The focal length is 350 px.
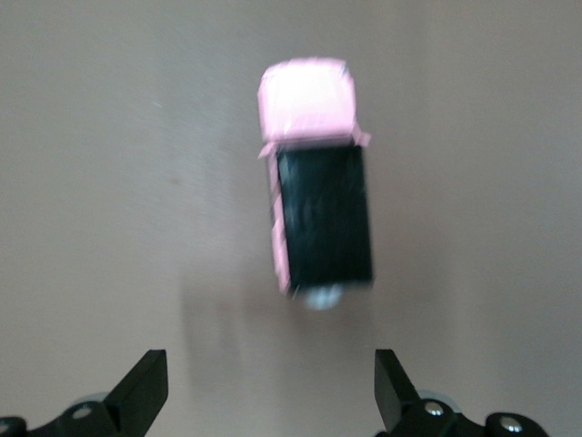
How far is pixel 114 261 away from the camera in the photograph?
20.9 cm

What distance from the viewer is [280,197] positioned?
15.6 centimetres

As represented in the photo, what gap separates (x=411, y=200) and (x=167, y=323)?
167mm

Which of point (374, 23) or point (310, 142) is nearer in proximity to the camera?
point (310, 142)

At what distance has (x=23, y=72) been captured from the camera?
199mm

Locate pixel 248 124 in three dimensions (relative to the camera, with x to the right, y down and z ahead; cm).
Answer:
(-2.7, -5.8, 20.8)

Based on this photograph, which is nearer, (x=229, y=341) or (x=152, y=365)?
(x=152, y=365)

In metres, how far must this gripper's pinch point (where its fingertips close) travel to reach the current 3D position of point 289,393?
0.073

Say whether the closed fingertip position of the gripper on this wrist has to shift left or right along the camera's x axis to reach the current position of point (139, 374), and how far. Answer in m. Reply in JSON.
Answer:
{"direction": "left", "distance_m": 0.046}

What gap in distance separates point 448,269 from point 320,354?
0.316ft

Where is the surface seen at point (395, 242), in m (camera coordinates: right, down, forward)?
(0.062, 0.012, 0.217)

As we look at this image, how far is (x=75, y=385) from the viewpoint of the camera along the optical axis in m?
0.213

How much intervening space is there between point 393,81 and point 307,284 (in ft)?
0.443

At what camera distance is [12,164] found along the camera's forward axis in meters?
0.202

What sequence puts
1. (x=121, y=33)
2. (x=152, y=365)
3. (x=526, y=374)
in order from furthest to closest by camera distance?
(x=526, y=374), (x=121, y=33), (x=152, y=365)

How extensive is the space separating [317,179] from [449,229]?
0.361 feet

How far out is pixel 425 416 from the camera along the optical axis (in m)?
0.100

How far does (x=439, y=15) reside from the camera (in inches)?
8.20

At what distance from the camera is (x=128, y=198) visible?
0.207 m

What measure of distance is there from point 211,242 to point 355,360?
0.116 m

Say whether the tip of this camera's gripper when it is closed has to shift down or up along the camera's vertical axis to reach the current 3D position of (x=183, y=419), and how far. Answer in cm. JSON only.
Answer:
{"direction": "down", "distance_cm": 6.1}

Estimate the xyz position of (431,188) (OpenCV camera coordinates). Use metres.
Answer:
(0.084, -0.021, 0.216)

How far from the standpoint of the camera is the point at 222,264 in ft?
0.698

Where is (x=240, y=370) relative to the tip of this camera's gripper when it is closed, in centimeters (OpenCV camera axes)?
(-2.3, 2.9, 5.4)

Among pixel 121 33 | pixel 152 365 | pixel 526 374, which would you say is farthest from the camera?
pixel 526 374

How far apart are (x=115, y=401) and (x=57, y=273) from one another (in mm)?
128

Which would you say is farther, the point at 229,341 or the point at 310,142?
the point at 229,341
